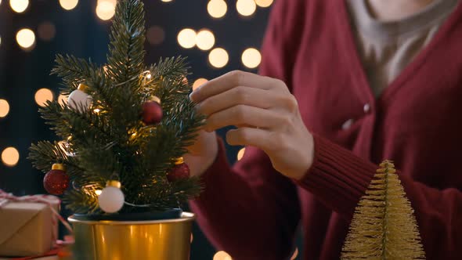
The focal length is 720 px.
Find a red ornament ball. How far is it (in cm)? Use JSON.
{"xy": [55, 180], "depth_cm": 89.4}
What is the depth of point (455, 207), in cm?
122.2
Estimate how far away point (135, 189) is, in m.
0.898
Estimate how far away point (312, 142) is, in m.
1.142
